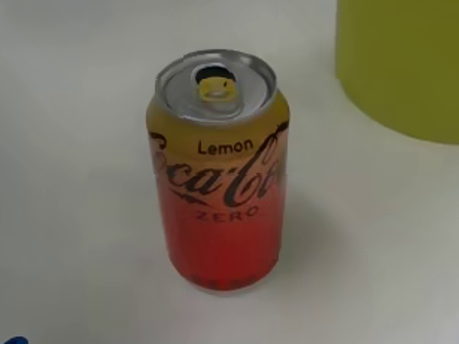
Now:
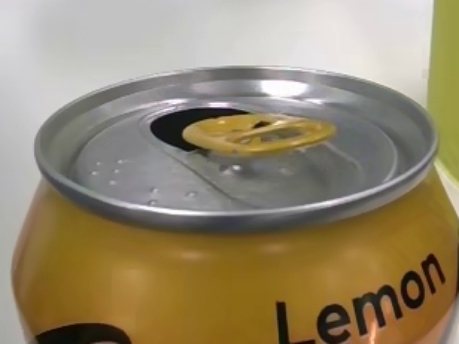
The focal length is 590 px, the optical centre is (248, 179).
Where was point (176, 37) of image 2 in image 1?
[129, 13]
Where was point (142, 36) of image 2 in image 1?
[99, 11]
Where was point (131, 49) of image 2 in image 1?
[90, 20]
